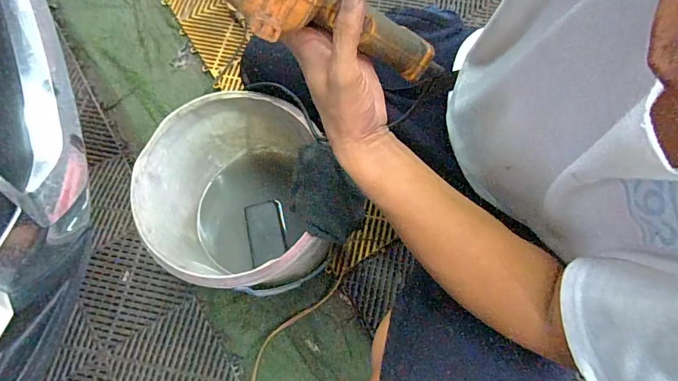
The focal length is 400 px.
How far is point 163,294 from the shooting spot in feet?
2.72

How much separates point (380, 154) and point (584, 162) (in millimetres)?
157

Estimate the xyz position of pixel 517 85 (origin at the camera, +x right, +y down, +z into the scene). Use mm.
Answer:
(148, -87, 336)

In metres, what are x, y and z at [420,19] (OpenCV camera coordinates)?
(0.120, -0.250, 0.592)

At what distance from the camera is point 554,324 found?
0.33 m

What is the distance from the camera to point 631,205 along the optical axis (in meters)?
0.27

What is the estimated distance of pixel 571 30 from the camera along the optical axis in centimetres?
26.6

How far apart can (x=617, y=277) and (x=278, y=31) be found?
0.965 feet

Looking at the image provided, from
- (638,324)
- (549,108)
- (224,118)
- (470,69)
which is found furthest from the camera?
(224,118)

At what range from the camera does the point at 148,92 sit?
1006 millimetres

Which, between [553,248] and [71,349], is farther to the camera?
[71,349]

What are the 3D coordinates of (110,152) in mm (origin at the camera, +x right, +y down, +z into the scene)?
(-537, -90, 948)

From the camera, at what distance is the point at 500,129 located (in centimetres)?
37.9

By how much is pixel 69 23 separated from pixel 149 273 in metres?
0.74

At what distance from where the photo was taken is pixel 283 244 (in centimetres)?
73.0

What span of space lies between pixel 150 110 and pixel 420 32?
704mm

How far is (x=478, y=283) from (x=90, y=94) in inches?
40.26

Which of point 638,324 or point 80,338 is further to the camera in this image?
point 80,338

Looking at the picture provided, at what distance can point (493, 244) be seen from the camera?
349mm

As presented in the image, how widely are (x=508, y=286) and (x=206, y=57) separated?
3.132ft

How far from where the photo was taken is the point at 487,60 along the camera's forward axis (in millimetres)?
445

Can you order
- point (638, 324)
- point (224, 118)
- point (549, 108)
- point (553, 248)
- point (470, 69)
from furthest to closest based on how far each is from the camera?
point (224, 118), point (470, 69), point (553, 248), point (549, 108), point (638, 324)

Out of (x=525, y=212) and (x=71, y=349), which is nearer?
(x=525, y=212)
